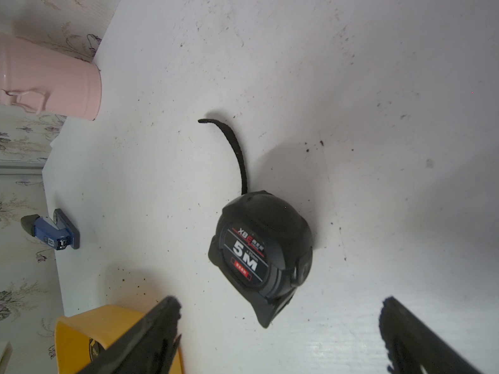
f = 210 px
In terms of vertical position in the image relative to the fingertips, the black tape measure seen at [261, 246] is further up.
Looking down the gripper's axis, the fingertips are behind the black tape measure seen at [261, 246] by 0.04 m.
